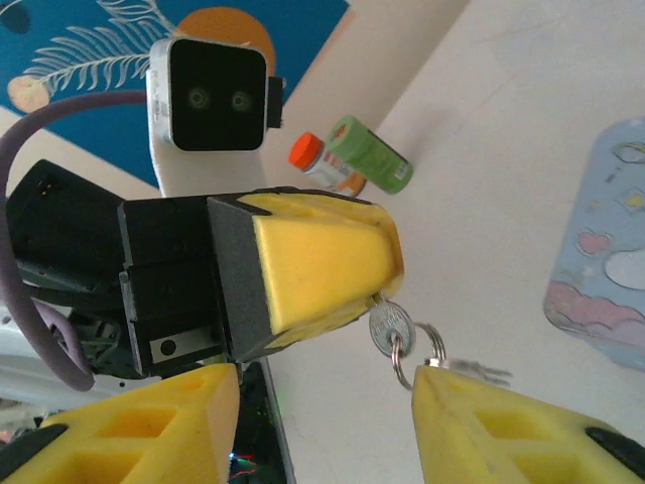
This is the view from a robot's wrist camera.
Say the depth of point (494,146). I need it in inches. Just the number.
16.1

Is the separation between the key located at (389,329) and the camera under 9 inches? Answer yes or no.
yes

Depth of point (508,412) from the viewer? I need it in inches. Just the number.
2.8

Can you see whether point (620,159) or point (481,402) is farther from the camera?
point (620,159)

In this image, which is closer: point (212,286) or point (73,41)?
point (212,286)

Distance of the key located at (389,329) relative to point (212,286)? I need it in inches. Just the number.
3.0

